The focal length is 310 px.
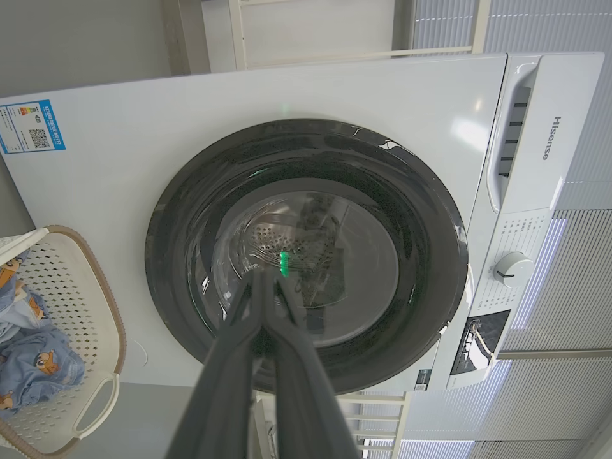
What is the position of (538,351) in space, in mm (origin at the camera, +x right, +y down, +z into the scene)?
(1152, 608, 1682)

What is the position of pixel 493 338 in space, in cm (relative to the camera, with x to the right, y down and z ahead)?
(32.1, 18.9, 58.2)

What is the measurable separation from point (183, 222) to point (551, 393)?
2.233m

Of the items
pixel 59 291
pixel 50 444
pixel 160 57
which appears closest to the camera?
pixel 50 444

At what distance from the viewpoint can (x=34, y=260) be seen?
42.5cm

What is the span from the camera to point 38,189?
419 millimetres

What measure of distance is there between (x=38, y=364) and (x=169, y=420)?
0.729 m

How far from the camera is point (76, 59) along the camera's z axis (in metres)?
0.562

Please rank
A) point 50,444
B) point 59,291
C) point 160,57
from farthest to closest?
point 160,57 > point 59,291 > point 50,444

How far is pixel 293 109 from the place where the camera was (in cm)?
37.5

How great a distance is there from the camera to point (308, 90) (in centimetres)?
36.5

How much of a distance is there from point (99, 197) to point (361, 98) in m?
0.378

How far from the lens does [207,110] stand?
0.371 meters

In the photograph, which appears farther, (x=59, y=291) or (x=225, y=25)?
(x=225, y=25)

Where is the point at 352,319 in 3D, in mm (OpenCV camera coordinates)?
(76, 151, 549)

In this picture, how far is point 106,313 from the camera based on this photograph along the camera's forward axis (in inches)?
19.56

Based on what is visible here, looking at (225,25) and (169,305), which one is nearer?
(169,305)

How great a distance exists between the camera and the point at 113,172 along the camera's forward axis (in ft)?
1.331

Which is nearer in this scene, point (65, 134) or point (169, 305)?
point (65, 134)

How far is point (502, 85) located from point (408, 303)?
306 mm

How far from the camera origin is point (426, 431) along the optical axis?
1.970 metres

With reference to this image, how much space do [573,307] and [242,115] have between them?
5.956 ft

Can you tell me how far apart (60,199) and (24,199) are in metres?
0.064
